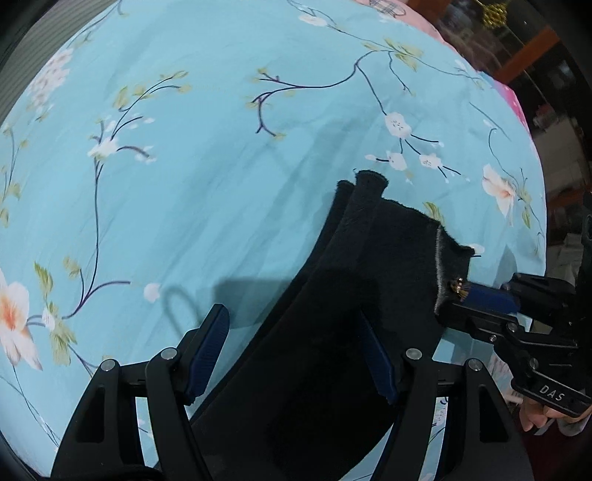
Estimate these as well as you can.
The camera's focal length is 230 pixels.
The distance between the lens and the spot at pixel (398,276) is 13.3 centimetres.
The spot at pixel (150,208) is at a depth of 12.0 centimetres.
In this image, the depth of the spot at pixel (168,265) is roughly 12.1 centimetres.
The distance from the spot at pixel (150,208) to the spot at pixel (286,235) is 8.8 centimetres.
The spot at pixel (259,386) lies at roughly 11.5 centimetres from the camera.
